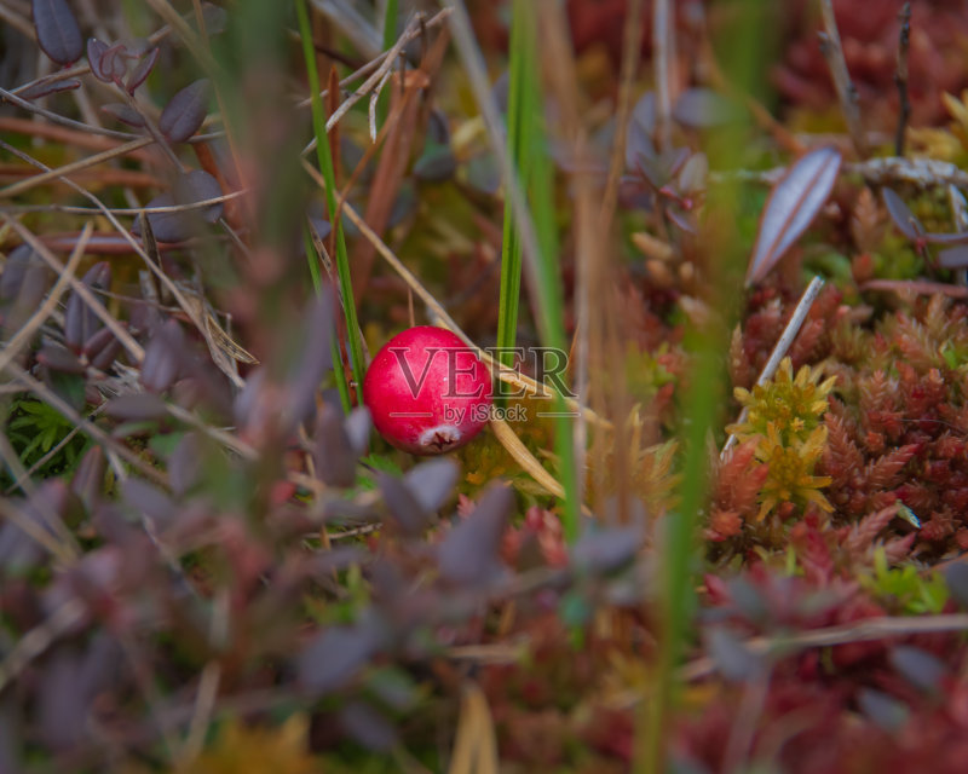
Of the ripe cranberry and pixel [871, 94], nearest the camera position is the ripe cranberry.
The purple leaf located at [793, 208] has a depth from the camera of 0.115 m.
The difference in camera distance, the brown twig located at [782, 347] minus pixel [101, 588], is 0.032 m.
The real-world distance between the purple leaf located at [793, 208] and the brown twig located at [782, 347] is approximately 0.017 m.
The photo places pixel [783, 491] at a depth of 0.099 m.
The camera is separated from pixel [839, 387] by 0.108 m.
